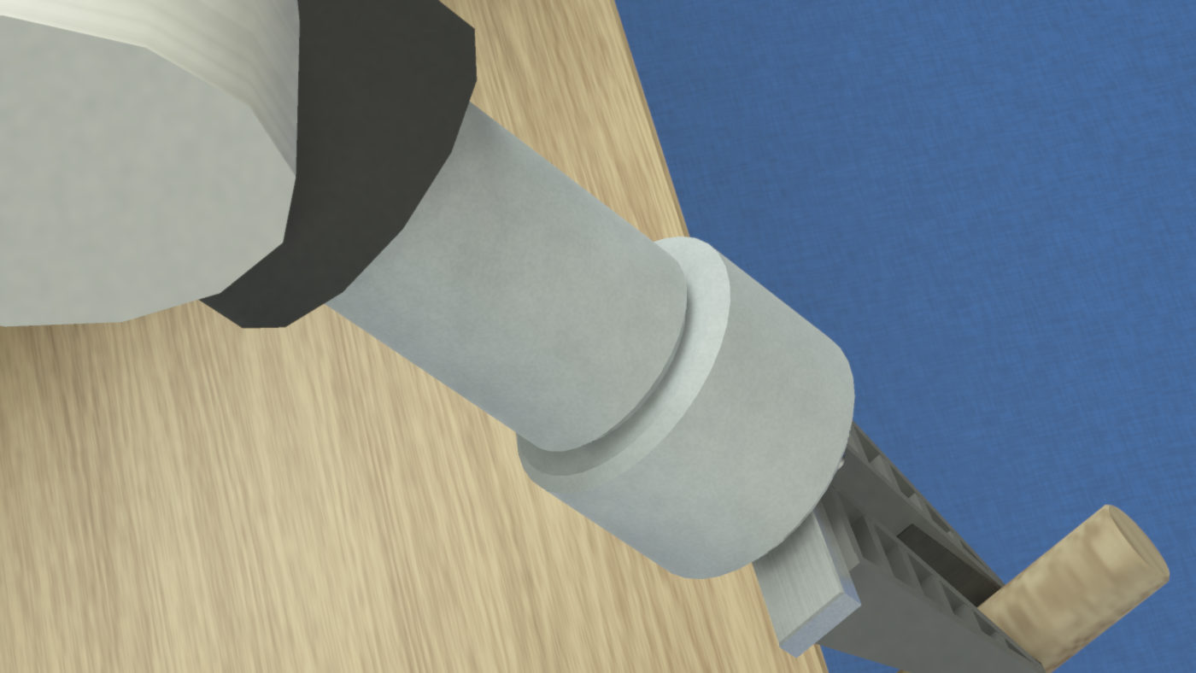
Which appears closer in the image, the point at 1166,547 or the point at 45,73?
the point at 45,73

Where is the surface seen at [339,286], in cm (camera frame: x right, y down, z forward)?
(-4.4, -0.8, 39.0)

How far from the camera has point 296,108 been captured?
1.192 feet

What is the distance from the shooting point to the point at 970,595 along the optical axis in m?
0.524

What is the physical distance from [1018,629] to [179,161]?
239 mm

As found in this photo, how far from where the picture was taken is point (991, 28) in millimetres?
1616

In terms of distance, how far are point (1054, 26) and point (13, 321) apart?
51.60 inches

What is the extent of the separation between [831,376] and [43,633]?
0.925ft

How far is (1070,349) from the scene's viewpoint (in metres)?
1.494

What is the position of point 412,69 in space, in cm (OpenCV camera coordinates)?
(-3.1, -4.5, 38.7)

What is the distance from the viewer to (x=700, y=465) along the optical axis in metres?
0.435

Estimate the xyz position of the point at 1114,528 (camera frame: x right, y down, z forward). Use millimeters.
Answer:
(112, 42, 501)

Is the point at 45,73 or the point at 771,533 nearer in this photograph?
the point at 45,73

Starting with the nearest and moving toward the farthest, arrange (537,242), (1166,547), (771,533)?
(537,242) → (771,533) → (1166,547)

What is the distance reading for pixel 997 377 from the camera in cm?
148.4

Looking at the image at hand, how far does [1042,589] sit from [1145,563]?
0.023 m

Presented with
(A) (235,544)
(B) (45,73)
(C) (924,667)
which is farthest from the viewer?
(A) (235,544)

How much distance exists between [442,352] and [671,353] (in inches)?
1.73

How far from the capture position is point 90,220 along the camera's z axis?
367 millimetres

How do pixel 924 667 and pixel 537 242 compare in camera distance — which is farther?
pixel 924 667

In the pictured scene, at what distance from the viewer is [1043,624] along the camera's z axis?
50.6cm

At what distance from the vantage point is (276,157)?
353 millimetres

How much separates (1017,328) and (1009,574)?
17.4cm
